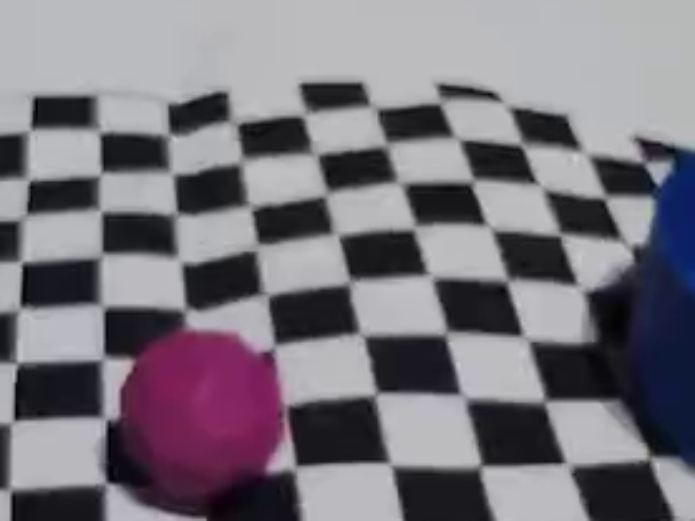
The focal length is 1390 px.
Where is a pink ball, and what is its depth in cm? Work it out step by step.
Pixel: (200, 414)
Opposite edges: (119, 419), (283, 419)
Size in the image = 283 - 119 = 164 px
True size: about 3.2 cm
Depth = focal length * true size / size in the image = 1390 * 3.2 / 164 = 27.1 cm
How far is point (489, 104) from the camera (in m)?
0.401
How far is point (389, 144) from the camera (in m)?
0.384
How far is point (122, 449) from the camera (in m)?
0.293
